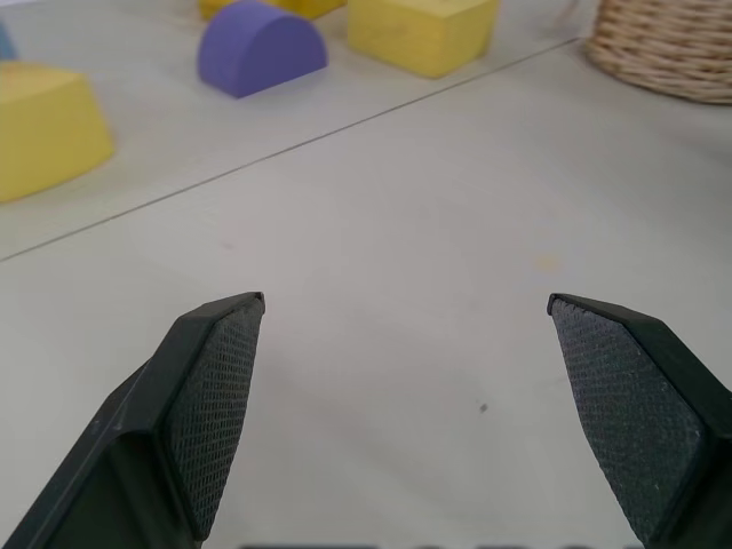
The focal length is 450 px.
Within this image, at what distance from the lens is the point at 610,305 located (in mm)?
89

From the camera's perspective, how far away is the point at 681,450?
62 millimetres

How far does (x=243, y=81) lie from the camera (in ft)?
1.072

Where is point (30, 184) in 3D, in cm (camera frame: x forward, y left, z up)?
(24.4, 18.4, 5.0)

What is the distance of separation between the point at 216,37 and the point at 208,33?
1.0 centimetres

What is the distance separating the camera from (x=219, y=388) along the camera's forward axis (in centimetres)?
7.5

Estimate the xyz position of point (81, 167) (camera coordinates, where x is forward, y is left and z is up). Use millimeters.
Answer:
(259, 165, 63)

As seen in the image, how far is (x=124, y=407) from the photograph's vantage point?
0.061 metres

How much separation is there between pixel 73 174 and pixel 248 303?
22.5 centimetres

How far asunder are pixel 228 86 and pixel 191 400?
0.317 meters

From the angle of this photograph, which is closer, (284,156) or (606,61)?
(284,156)

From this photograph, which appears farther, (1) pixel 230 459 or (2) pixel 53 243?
(2) pixel 53 243

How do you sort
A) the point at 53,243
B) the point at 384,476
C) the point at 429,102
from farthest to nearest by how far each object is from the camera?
the point at 429,102 → the point at 53,243 → the point at 384,476

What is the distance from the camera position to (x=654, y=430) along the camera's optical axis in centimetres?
6.7

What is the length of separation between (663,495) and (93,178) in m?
0.296

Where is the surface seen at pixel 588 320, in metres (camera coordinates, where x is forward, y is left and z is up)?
(0.087, -0.043, -0.009)

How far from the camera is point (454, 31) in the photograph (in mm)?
348

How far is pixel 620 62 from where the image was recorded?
14.75 inches

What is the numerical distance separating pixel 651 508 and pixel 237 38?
1.154ft

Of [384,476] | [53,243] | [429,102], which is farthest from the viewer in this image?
[429,102]

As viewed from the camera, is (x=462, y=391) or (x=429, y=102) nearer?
(x=462, y=391)

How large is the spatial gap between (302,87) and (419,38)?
0.098 meters

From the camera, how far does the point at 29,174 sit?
241 millimetres
